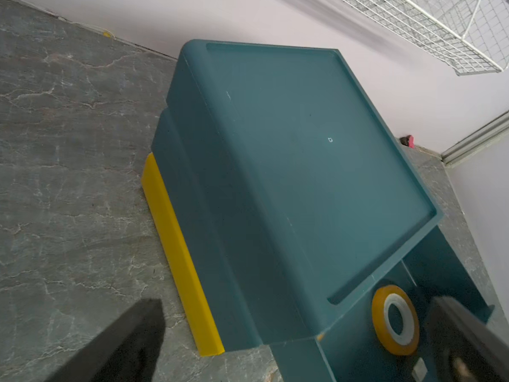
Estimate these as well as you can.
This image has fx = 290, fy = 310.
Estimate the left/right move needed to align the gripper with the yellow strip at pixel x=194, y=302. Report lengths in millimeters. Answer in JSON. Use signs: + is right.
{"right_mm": -96}
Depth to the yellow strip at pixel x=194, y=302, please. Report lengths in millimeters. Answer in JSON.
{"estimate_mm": 286}
